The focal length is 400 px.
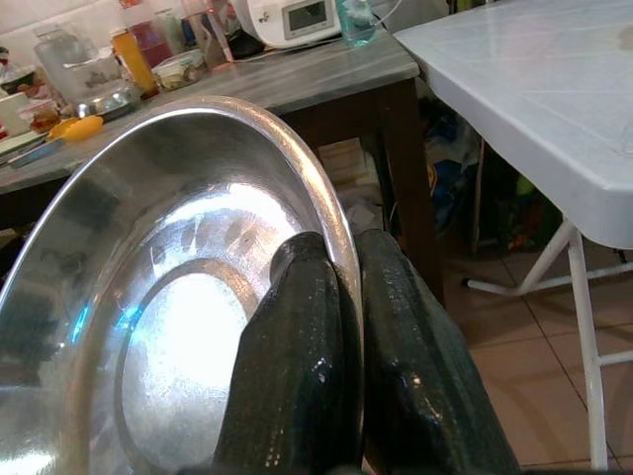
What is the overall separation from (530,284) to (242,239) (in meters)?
0.837

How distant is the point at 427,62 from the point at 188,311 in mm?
528

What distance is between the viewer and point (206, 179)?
0.492ft

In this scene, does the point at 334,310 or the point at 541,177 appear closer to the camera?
the point at 334,310

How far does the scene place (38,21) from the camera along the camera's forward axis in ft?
3.900

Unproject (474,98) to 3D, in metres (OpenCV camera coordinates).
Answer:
(0.164, -0.136, 0.409)

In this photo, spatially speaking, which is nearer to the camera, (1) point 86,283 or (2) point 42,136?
(1) point 86,283

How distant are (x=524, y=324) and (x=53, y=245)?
1048mm

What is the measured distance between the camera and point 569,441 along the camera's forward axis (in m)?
0.767

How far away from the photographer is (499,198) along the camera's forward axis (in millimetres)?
1054

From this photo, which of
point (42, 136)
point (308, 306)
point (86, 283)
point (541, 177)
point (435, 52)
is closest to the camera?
point (308, 306)

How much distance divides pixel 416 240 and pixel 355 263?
0.732m

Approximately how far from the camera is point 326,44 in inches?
35.65

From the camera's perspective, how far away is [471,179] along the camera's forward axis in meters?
0.985

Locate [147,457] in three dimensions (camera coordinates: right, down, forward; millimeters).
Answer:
(-58, 79, 139)

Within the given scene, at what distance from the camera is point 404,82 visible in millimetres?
574

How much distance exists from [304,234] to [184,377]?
82 millimetres

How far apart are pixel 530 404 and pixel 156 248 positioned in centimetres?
92.2

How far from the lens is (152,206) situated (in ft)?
0.544

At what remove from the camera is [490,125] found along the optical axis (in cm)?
38.3

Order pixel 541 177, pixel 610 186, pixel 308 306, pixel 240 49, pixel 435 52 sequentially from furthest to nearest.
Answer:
pixel 240 49, pixel 435 52, pixel 541 177, pixel 610 186, pixel 308 306

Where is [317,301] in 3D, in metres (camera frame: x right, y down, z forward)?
(0.001, 0.011, 0.065)

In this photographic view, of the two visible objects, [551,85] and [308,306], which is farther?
[551,85]
